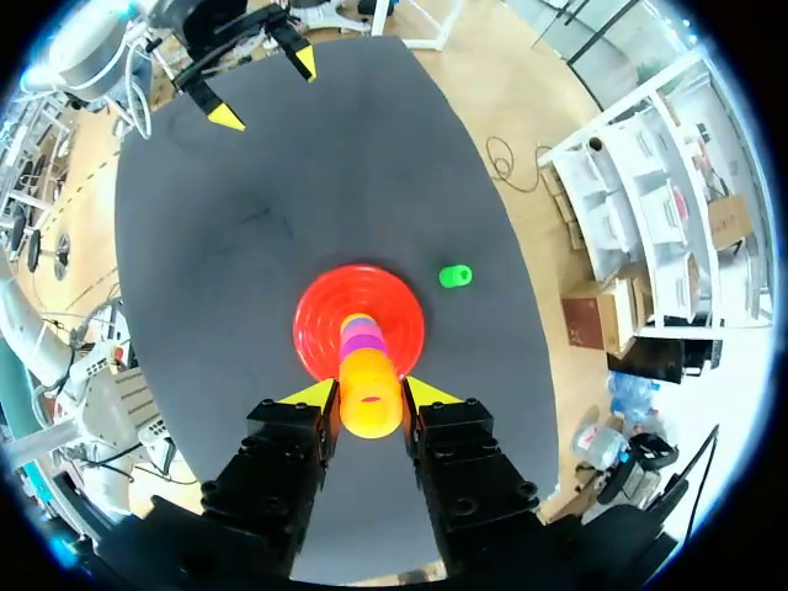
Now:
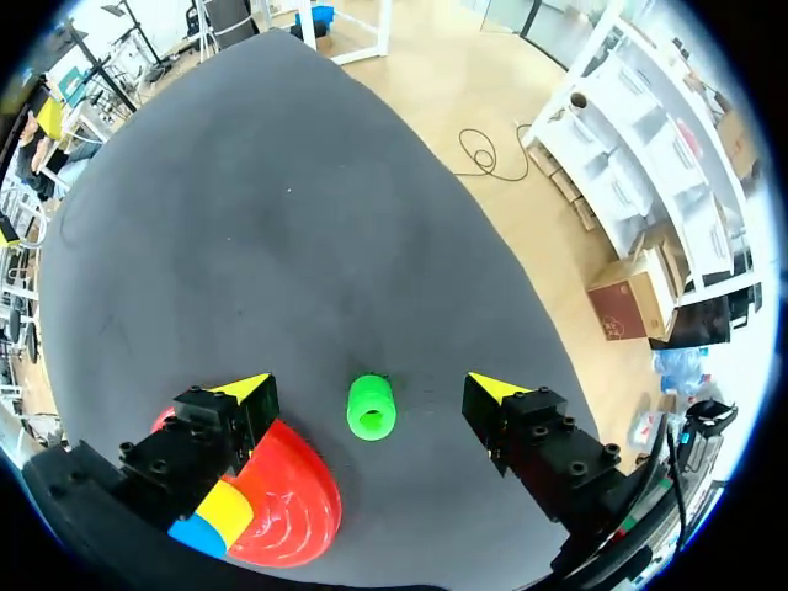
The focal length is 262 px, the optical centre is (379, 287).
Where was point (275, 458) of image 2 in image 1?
[409, 299]
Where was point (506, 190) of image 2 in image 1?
[514, 197]
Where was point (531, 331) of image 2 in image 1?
[520, 272]
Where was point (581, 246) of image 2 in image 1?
[565, 260]
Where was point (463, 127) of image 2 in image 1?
[492, 135]
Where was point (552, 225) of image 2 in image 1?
[544, 236]
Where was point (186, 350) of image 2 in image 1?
[352, 239]
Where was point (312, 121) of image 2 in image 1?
[437, 137]
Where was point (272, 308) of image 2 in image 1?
[414, 228]
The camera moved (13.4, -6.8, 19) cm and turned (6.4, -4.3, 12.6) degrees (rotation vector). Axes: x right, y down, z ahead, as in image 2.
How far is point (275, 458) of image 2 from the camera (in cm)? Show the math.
In image 1: (409, 299)
Lens distortion: too large to triangulate
Estimated depth ≈ 12.9 cm
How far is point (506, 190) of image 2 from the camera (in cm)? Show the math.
In image 1: (514, 197)
Lens distortion: too large to triangulate
Estimated depth ≈ 102.6 cm
